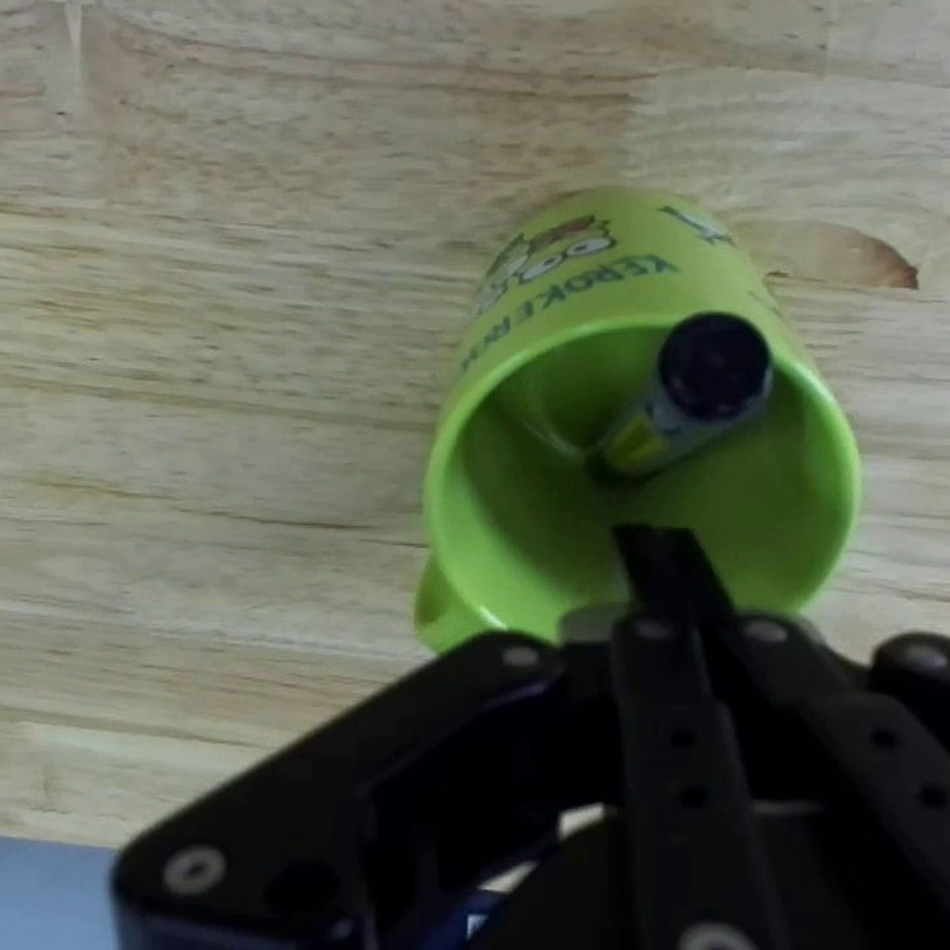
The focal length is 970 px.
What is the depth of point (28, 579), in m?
0.335
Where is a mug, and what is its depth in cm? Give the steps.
Location: (626, 297)
Opposite edges: (436, 429), (831, 392)
Apparent size = √((831 − 436)² + (429 − 392)²) = 397 px
True size ≈ 7.3 cm
Distance from the camera = focal length × true size / apparent size = 970 × 7.3 / 397 = 17.8 cm
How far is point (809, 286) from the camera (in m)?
0.263
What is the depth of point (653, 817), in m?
0.086
